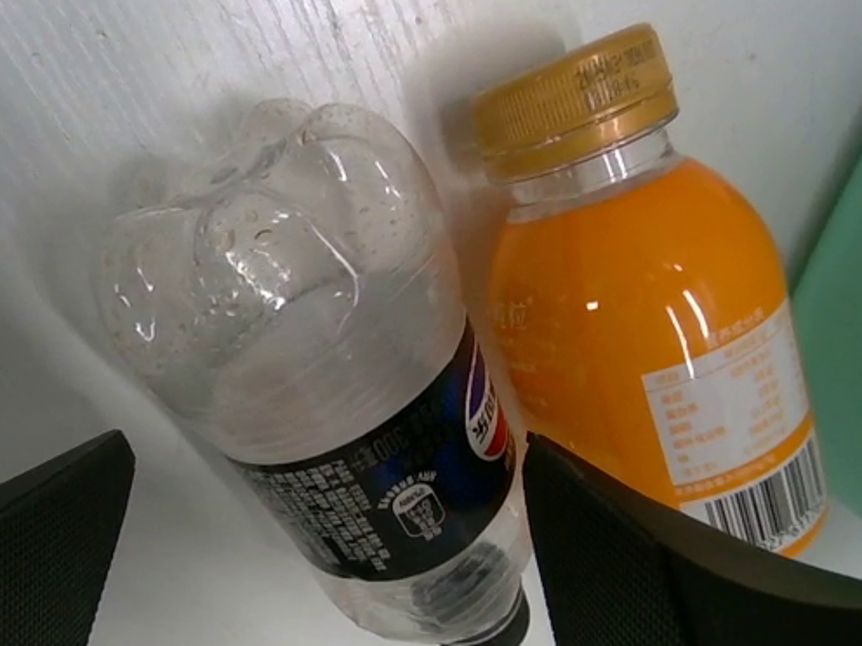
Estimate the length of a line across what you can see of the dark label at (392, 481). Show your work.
Real size ~ 5.0 cm
Endpoints: (296, 540), (502, 415)
Apparent size = sqrt((502 - 296)**2 + (540 - 415)**2) = 241 px
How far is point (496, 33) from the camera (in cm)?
15.0
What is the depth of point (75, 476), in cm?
12.2
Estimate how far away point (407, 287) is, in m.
0.114
